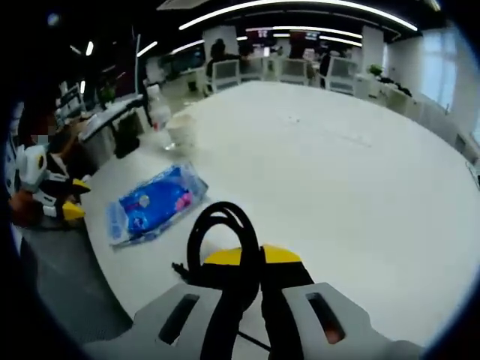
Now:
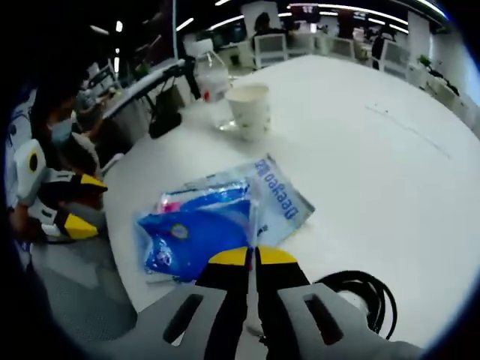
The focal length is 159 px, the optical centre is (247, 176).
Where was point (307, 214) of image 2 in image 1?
[205, 190]
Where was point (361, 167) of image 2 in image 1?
[256, 163]
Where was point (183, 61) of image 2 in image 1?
[141, 95]
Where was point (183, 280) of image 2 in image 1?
[135, 238]
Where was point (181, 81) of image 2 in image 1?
[140, 110]
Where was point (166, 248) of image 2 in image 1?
[126, 216]
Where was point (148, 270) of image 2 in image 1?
[114, 238]
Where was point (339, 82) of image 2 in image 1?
[265, 103]
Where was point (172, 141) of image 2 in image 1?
[132, 160]
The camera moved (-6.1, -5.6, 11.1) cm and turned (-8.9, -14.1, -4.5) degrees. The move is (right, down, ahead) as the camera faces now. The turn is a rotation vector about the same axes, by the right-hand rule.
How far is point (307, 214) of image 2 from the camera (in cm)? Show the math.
In image 1: (205, 190)
Lens distortion: too large to triangulate
Depth by eye: about 14.0 cm
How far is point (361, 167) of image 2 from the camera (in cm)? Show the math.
In image 1: (256, 163)
Lens distortion: too large to triangulate
Depth by eye: about 17.8 cm
